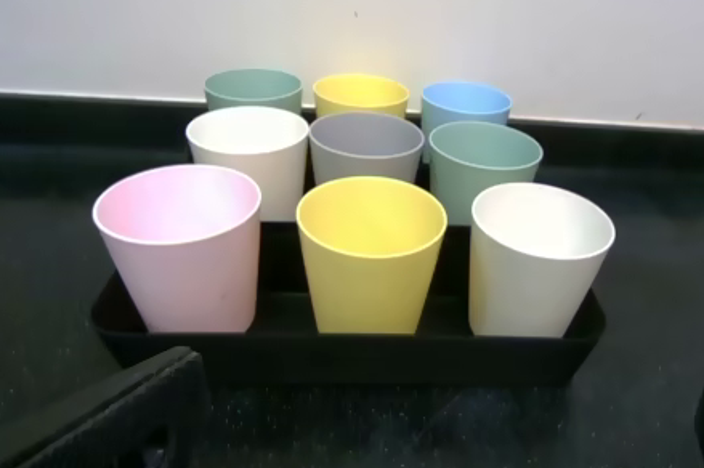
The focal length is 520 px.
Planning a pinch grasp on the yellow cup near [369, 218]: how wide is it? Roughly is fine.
It's about 0.07 meters across.
